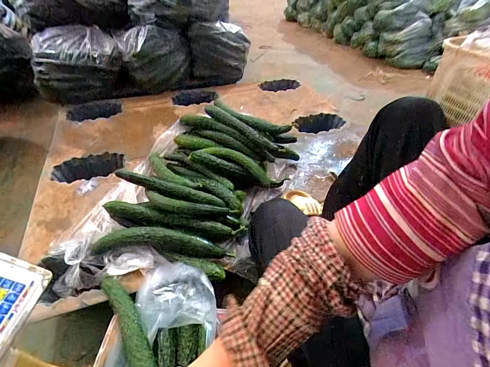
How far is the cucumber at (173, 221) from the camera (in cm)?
69.0
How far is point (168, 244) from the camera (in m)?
0.638
